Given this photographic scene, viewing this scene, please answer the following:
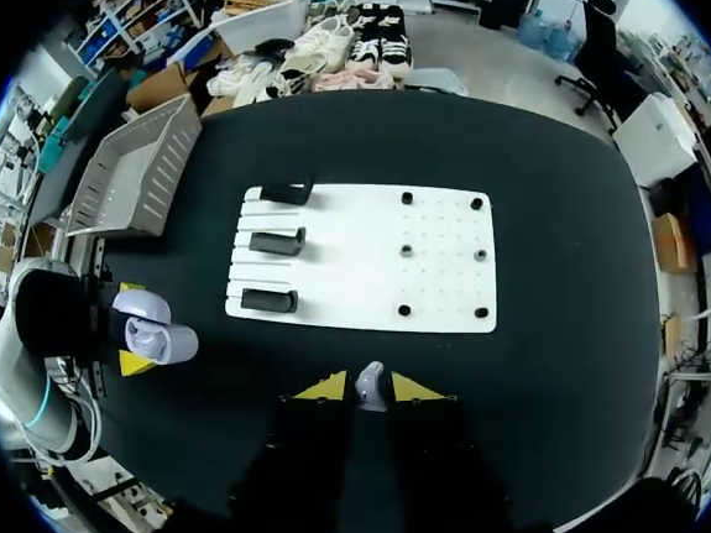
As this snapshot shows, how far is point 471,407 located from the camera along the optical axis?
229mm

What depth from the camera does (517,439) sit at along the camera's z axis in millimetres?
210

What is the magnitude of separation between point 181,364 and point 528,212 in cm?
49.1

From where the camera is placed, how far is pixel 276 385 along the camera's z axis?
25.7 centimetres

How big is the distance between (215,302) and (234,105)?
74.3 centimetres

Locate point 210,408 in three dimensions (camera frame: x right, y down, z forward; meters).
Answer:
(-0.186, 0.176, 0.257)

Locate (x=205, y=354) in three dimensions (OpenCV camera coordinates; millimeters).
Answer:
(-188, 107, 273)

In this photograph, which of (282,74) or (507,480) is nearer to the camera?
(507,480)

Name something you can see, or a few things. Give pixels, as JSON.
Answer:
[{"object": "small pale earbud", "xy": [371, 385]}]

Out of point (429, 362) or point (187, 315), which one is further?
point (187, 315)

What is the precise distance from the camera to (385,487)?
0.216 metres

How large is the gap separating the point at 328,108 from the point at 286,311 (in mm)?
297

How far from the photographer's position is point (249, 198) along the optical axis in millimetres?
305

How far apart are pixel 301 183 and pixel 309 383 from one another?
235 millimetres

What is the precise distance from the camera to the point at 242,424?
24.9 centimetres

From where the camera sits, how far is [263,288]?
0.906 ft

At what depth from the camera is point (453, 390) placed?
23.6cm

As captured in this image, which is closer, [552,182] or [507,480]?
[507,480]
